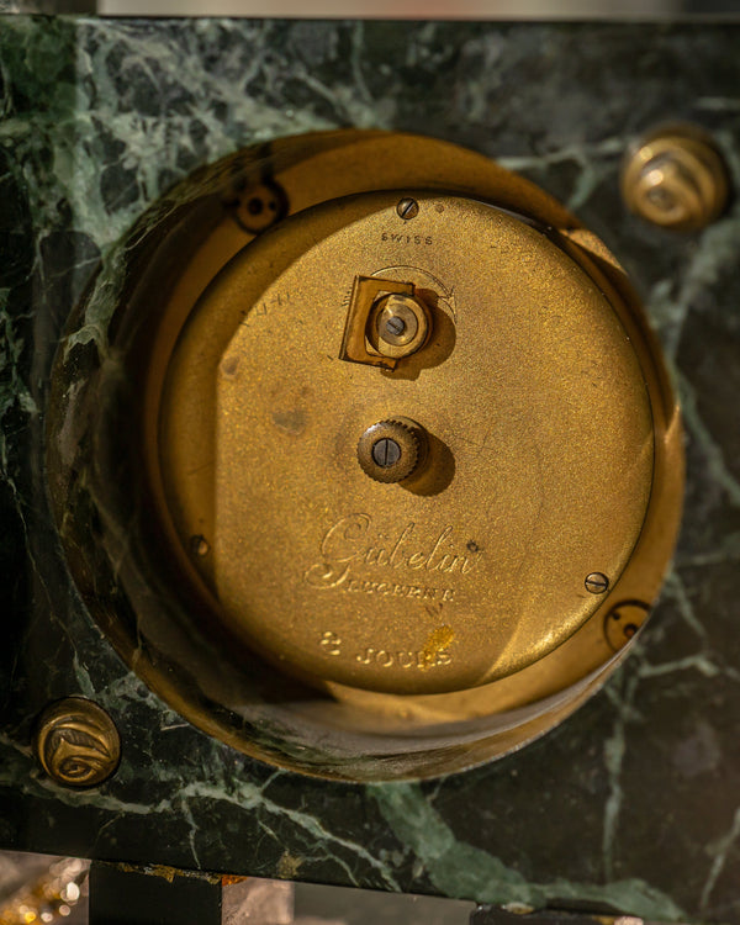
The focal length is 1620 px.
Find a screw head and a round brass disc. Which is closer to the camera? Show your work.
Screw head: at (676, 180), depth ≈ 16.1 cm
Round brass disc: at (484, 468), depth ≈ 18.7 cm
Compare the depths: 16.1 < 18.7
Closer to the camera: screw head
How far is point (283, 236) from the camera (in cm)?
18.9
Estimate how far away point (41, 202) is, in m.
0.177
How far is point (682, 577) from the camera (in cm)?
16.7
